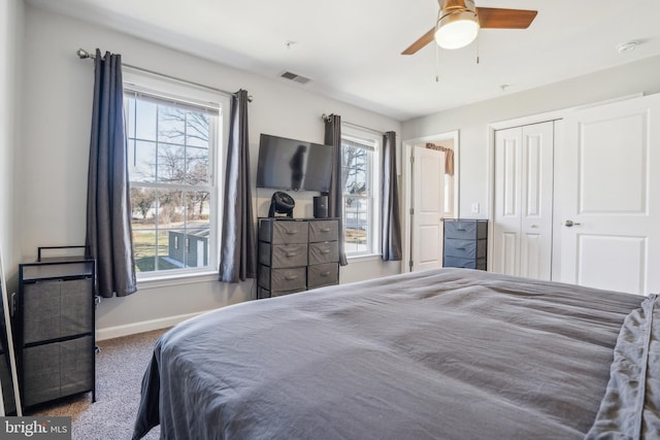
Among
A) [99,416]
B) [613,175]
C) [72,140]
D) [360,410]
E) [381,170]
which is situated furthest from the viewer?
[381,170]

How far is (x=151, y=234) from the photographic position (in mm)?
2893

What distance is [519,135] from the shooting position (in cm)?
390

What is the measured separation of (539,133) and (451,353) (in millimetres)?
3814

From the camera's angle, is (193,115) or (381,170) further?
(381,170)

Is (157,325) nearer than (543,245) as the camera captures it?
Yes

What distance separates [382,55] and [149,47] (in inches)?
82.3

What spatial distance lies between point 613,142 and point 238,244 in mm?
3692

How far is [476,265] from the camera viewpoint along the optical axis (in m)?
3.92

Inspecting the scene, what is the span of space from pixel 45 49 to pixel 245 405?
3.01 meters

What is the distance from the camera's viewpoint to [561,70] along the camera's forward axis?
130 inches

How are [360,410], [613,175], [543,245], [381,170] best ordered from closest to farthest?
[360,410]
[613,175]
[543,245]
[381,170]

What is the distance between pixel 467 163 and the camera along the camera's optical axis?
171 inches

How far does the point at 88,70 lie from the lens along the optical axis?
251cm

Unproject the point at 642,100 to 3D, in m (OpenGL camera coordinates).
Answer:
(2.81, 1.07, -2.87)

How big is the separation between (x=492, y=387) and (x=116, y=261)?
2.69 metres

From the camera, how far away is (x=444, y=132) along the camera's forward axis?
15.1ft

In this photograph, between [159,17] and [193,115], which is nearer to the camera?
[159,17]

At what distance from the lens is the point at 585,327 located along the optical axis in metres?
1.12

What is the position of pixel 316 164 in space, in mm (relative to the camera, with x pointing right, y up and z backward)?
(-165, 661, -3797)

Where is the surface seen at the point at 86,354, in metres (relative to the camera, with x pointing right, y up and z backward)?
(-1.38, -0.76, -1.81)

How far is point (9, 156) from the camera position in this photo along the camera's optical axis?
2.00 m

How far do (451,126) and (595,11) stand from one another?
218 cm
